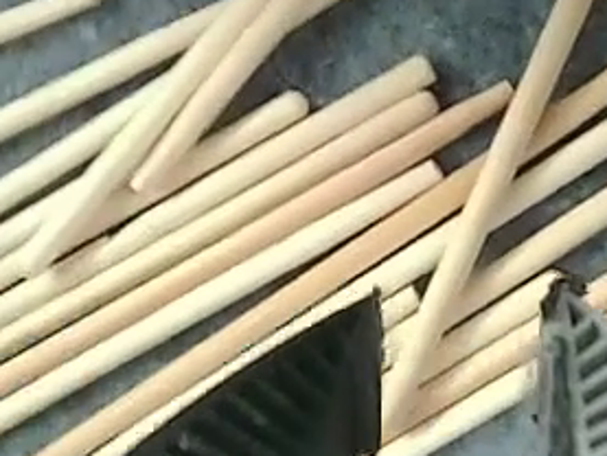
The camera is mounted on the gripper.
The camera sees the surface at (23, 191) at a depth of 0.20 m.
The z-distance from the camera to the surface at (128, 240) is 0.19 m.
The vector from the surface at (23, 191) to the surface at (478, 290) has a length of 0.09 m.
The depth of the surface at (307, 36) is 0.18 m.
Along the camera's viewing axis, the surface at (507, 367) is 0.17 m out.
The range from the camera to the surface at (23, 446) is 0.21 m.
From the lens, the surface at (478, 290) is about 0.17 m away.
